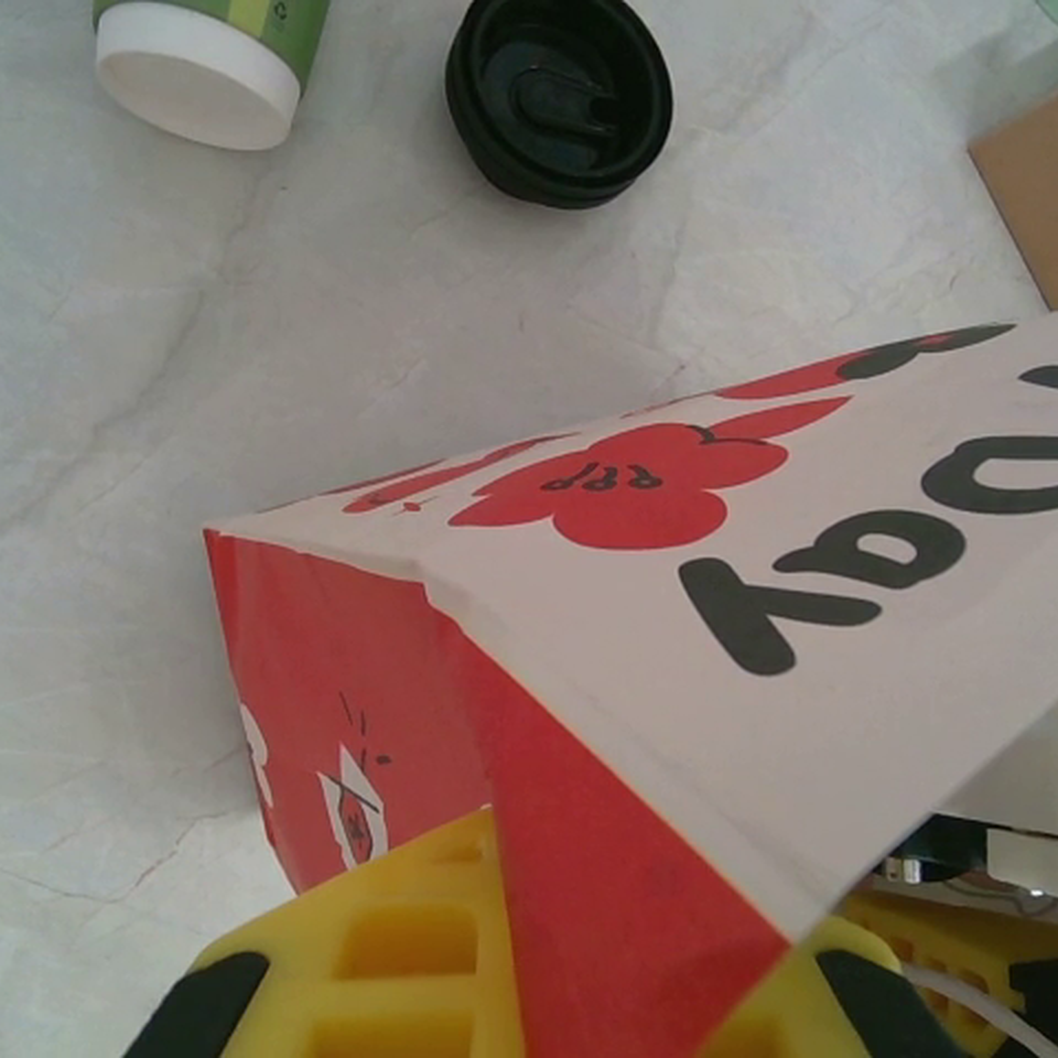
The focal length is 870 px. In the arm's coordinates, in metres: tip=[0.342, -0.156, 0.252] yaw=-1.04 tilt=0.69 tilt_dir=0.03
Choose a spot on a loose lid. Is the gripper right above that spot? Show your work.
Loose lid: pixel (558, 93)
Where the gripper would land: (298, 715)
Error right in the image ≈ 0.091 m
Error up in the image ≈ 0.244 m
Image right, in the arm's axes = (cos(yaw), sin(yaw)) = (cos(-1.04), sin(-1.04)) = (0.506, -0.862)
Image up, in the arm's axes = (-sin(yaw), cos(yaw)) = (0.862, 0.506)
Move = error right × image right + error up × image up = 0.091 × (0.506, -0.862) + 0.244 × (0.862, 0.506) = (0.256, 0.045) m
Goal = tip + move = (0.342, -0.156) + (0.256, 0.045) = (0.598, -0.111) m
Distance to move = √(0.256² + 0.045²) = 0.260 m
Lined up (within 0.02 m)? 0.260 ≥ 0.02, so no
